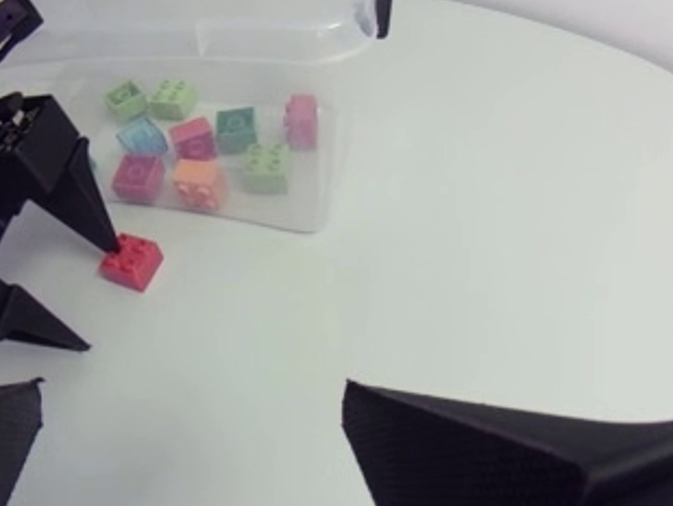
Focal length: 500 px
Q: Compute the depth difference, point <384, 92> minus point <96, 496>.
A: 7.7 inches
Q: Distance of point <316, 177> from the lens?
A: 12.1 inches
Q: How much distance lies between point <580, 162> and point <316, 177>, point to point?
A: 9.8 inches
